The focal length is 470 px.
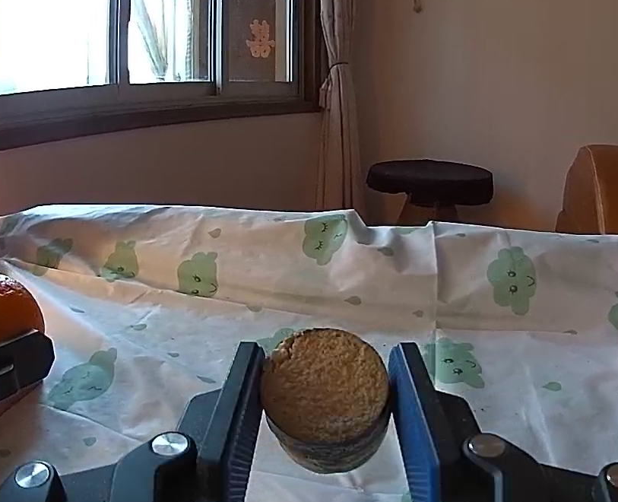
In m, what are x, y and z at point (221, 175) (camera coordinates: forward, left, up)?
(1.883, 0.360, 0.309)

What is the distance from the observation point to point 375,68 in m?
2.499

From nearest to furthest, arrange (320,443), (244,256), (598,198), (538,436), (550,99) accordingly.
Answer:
1. (320,443)
2. (538,436)
3. (244,256)
4. (598,198)
5. (550,99)

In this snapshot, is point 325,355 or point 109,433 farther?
point 109,433

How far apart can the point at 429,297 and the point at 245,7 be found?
203.9 centimetres

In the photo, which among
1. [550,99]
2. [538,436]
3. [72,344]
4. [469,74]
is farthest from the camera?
[469,74]

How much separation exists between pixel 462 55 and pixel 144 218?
88.09 inches

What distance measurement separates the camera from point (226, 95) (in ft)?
6.295

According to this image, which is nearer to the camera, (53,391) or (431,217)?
(53,391)

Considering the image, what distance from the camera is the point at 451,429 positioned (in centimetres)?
8.2

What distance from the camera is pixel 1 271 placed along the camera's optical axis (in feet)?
1.492

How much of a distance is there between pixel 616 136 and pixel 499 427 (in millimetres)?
2286

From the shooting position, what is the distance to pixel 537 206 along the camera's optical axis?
2.231 metres

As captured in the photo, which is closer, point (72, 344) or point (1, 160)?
point (72, 344)

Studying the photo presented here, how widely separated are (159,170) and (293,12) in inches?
46.44

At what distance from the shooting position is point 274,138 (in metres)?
2.141

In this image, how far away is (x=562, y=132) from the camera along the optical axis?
205.9cm

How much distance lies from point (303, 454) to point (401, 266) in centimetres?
30.1

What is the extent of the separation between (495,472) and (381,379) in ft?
0.145

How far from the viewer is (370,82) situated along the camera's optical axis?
2.513 metres

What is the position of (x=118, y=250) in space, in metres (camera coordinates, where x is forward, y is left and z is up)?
(0.462, 0.200, -0.001)

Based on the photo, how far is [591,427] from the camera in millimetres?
234

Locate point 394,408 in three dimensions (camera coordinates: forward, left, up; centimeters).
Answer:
(10.8, -2.1, -3.9)
